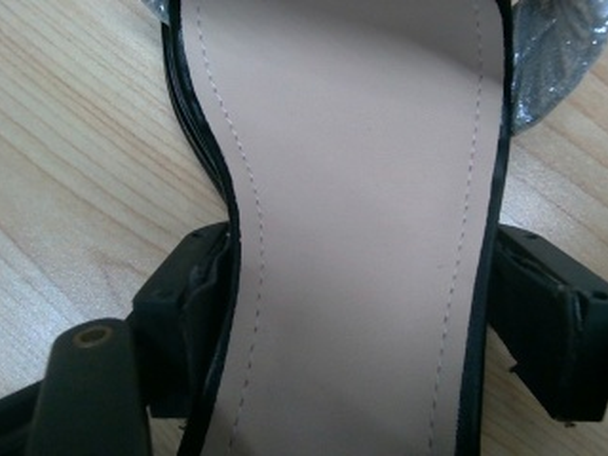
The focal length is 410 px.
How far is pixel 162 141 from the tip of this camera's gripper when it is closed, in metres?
0.059

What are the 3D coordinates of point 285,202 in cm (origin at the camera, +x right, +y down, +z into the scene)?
(-0.4, -0.6, 9.1)

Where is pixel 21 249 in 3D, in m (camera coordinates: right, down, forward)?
(-0.075, 0.006, 0.112)

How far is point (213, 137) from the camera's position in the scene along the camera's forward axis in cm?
9.3

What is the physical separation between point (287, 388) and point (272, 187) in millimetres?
41

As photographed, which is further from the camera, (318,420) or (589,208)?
(589,208)

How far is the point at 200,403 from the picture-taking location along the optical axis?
0.233ft

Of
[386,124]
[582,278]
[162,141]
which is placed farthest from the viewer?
[162,141]

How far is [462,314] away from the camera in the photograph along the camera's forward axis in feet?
0.237

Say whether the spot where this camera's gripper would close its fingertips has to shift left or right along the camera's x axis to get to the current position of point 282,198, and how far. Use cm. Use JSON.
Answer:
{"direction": "left", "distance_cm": 1.8}

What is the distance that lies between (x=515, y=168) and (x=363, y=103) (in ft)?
0.152

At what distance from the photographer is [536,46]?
87mm

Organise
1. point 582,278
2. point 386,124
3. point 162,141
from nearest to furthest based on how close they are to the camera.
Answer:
point 582,278 → point 386,124 → point 162,141

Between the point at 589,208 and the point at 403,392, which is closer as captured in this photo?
the point at 403,392

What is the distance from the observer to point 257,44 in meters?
0.097

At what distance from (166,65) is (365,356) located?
0.091 m

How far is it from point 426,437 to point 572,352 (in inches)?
1.09

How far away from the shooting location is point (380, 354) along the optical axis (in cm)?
7.2

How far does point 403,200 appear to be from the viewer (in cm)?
7.9

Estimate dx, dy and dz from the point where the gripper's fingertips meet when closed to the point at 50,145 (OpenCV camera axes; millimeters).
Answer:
(-82, -29, 2)

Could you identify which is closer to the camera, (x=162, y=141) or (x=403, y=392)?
(x=403, y=392)

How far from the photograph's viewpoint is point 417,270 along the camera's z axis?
0.243ft

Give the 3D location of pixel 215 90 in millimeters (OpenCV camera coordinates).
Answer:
(-20, -32, 96)

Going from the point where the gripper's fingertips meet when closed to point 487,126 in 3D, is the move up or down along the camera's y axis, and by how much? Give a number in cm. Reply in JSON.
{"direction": "up", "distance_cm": 2.9}

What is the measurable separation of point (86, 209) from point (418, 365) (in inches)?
3.63

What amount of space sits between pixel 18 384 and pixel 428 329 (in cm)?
10.6

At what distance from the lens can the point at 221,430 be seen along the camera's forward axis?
2.76 inches
